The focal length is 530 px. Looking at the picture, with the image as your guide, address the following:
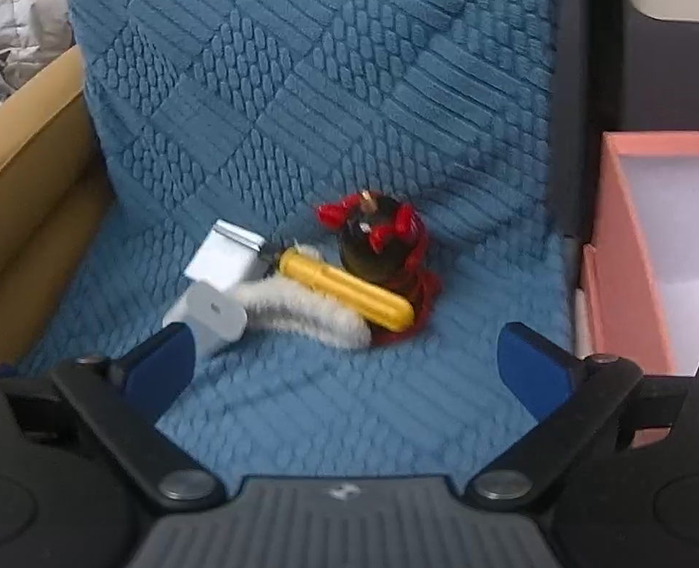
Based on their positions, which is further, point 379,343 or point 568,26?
point 379,343

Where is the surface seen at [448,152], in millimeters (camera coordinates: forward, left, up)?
(322, -62, 81)

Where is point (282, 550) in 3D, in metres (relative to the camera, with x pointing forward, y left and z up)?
(0.051, 0.007, -0.028)

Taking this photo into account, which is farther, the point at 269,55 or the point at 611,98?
the point at 269,55

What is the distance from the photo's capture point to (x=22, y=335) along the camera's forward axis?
0.348 meters

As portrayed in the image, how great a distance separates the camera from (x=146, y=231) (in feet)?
1.345

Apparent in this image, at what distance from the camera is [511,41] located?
10.51 inches

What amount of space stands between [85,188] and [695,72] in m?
0.449

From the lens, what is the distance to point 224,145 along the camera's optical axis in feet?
1.201

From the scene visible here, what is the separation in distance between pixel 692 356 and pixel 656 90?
6.41 inches

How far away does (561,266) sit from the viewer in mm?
336

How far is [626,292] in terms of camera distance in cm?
22.7

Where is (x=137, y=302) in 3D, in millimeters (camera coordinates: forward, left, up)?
(399, 167, -18)

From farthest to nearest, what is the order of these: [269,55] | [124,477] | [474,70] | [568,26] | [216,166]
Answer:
[216,166] > [269,55] > [474,70] > [568,26] > [124,477]

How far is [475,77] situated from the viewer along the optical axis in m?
0.288

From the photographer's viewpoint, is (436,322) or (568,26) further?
(436,322)

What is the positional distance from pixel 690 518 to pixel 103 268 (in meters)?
0.420

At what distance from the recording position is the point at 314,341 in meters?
0.353

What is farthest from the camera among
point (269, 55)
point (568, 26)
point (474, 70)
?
point (269, 55)

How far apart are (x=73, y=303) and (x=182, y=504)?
1.228 feet

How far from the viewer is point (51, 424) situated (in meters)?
0.078

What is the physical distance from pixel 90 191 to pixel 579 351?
0.386m

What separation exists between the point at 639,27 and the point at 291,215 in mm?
267
